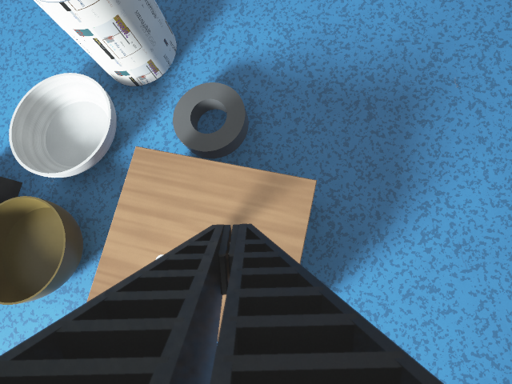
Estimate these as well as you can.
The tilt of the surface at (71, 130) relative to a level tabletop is 0 deg.
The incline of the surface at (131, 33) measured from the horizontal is 90 deg.
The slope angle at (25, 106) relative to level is 82 deg.
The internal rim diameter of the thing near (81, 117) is 9.2 cm.
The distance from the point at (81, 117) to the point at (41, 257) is 13.3 cm.
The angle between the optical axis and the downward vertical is 14 deg.
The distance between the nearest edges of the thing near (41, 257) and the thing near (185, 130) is 11.2 cm.
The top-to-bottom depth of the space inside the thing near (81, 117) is 2.3 cm.
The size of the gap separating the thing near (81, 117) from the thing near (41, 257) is 1.9 cm.
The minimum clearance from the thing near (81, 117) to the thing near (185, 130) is 5.2 cm.
